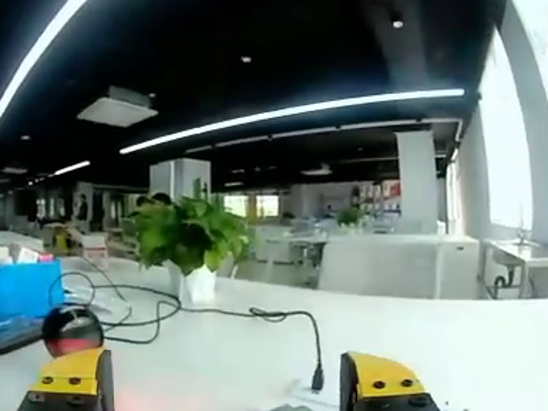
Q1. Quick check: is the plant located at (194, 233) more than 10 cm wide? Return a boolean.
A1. True

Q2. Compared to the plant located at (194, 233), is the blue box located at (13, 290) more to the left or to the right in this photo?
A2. Left.

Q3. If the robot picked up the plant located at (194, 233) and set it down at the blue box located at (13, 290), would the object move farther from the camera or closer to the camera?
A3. Closer.

